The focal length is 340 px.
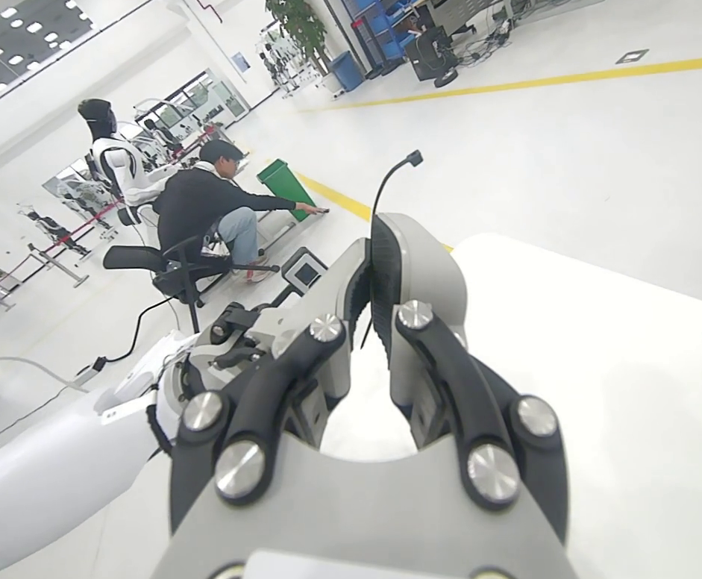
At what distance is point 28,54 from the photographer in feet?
16.09

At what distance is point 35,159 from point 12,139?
14.47 inches

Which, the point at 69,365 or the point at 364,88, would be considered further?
the point at 364,88

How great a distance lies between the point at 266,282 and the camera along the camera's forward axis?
2415mm

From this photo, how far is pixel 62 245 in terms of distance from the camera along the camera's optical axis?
5540 millimetres

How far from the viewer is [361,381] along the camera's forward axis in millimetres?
500

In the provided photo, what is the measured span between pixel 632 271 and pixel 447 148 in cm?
147.3

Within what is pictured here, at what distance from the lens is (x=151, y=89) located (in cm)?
561.2

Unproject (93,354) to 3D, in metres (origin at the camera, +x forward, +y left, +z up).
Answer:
(3.304, 2.324, -0.532)

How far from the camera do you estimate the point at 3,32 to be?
4680mm

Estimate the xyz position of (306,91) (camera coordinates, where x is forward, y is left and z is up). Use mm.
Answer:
(5997, 879, 3914)

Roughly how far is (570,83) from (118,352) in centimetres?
395.8

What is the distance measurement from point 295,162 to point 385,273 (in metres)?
4.20

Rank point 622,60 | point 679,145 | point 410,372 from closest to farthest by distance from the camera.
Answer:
point 410,372
point 679,145
point 622,60

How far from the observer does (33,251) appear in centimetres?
557.1

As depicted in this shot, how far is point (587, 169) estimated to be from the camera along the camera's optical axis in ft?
4.46

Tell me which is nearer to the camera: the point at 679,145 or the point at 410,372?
the point at 410,372
